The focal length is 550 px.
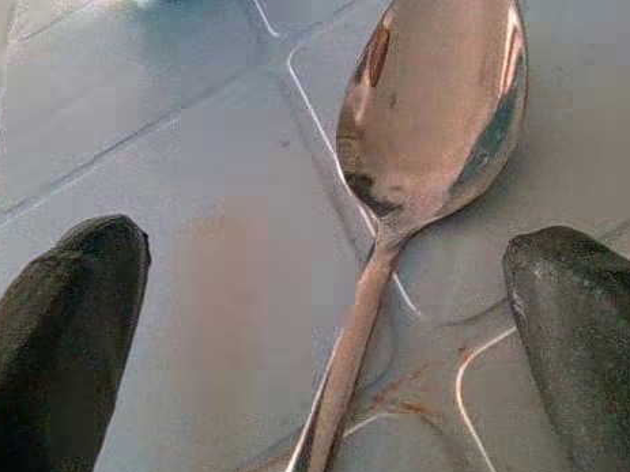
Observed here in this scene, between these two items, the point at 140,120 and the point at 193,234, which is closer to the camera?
the point at 193,234

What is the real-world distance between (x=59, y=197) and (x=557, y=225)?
0.127 m

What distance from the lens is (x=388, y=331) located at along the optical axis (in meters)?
0.105

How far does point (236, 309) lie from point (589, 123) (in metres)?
0.083

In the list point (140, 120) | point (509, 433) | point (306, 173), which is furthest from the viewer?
point (140, 120)

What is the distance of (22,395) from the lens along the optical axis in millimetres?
59

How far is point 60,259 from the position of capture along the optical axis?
0.244ft

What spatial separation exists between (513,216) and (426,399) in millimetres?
40

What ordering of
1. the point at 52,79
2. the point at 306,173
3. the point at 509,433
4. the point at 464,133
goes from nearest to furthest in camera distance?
1. the point at 509,433
2. the point at 464,133
3. the point at 306,173
4. the point at 52,79

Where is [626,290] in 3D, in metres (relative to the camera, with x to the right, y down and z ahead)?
(0.040, 0.007, 0.076)

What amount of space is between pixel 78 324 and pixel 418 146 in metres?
0.075

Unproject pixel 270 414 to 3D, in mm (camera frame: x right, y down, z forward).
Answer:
(-8, 32, 102)

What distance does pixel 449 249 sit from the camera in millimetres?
111

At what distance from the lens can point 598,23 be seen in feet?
0.432

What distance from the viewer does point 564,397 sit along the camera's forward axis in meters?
0.085

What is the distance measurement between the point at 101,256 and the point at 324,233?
0.053 m

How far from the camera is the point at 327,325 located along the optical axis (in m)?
0.109

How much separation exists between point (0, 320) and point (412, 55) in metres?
0.093

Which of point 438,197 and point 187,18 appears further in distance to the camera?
point 187,18

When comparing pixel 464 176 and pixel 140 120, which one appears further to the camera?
pixel 140 120

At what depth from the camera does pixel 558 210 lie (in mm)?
110

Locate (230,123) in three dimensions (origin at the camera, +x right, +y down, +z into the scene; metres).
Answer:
(-0.023, -0.031, 0.148)

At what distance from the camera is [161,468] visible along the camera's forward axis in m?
0.101
